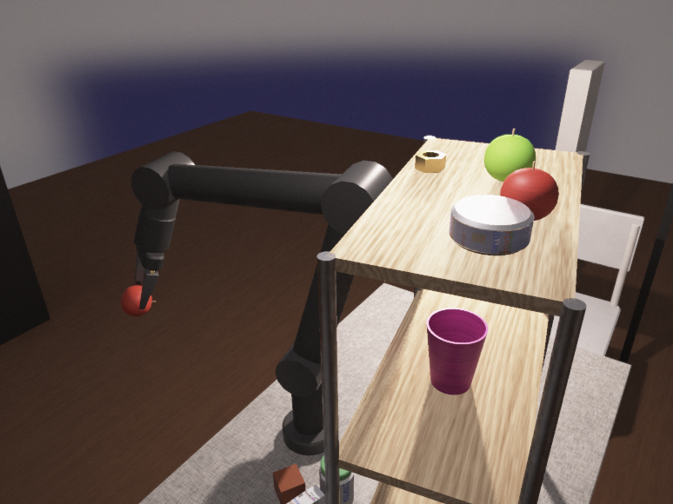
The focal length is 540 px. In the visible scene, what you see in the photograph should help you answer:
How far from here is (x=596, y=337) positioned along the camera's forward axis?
2008mm

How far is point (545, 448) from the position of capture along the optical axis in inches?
21.70

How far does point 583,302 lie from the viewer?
478 mm

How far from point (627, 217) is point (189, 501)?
179.9 cm

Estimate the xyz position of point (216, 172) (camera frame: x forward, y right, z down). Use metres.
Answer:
(0.953, -0.212, -0.141)

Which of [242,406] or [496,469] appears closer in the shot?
[496,469]

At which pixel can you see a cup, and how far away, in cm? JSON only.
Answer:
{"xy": [454, 356], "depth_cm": 75.3}

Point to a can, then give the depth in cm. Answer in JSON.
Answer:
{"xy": [490, 224], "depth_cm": 53.9}

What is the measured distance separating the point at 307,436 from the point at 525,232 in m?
0.72

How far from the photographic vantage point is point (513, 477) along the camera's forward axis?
0.67 m

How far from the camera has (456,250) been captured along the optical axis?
565 mm

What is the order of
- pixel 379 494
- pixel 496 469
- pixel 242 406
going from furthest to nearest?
pixel 242 406 → pixel 379 494 → pixel 496 469

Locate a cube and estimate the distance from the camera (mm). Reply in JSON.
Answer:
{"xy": [288, 484], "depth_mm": 982}

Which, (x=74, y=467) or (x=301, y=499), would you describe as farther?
(x=74, y=467)

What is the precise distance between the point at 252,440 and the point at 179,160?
0.59m

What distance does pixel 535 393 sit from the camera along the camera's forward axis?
0.80 m

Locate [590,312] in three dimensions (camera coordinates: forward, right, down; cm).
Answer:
(214.7, 100.8, 23.9)

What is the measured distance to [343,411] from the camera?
1200 mm

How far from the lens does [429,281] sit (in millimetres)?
524

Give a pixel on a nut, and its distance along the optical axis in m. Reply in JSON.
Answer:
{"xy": [430, 161], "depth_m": 0.756}

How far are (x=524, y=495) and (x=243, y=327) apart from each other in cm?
237.2
